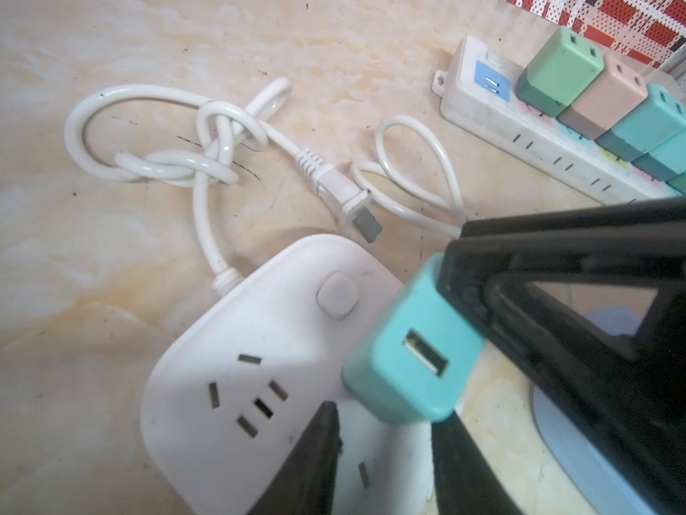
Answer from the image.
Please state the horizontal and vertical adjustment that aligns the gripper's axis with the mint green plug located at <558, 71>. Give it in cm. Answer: Right by 13.1 cm / up by 10.5 cm.
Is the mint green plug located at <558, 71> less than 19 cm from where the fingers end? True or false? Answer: False.
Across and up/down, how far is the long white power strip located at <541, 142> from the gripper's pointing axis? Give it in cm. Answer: Right by 13.1 cm / up by 5.7 cm.
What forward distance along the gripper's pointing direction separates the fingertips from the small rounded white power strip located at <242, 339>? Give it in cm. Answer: 1.8 cm.
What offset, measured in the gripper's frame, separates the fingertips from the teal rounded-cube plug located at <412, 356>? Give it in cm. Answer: Right by 0.8 cm / up by 3.1 cm / back by 0.6 cm.
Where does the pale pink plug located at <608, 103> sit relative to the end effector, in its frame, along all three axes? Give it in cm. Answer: Right by 17.6 cm / up by 8.5 cm / forward by 18.9 cm.
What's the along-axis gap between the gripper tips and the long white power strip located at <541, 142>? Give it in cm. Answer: 19.1 cm.
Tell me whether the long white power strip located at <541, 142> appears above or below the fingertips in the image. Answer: Above.
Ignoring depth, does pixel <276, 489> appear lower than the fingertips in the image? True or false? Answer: True.
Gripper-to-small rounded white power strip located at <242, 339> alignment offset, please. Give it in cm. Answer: Left by 5.0 cm / up by 1.6 cm.
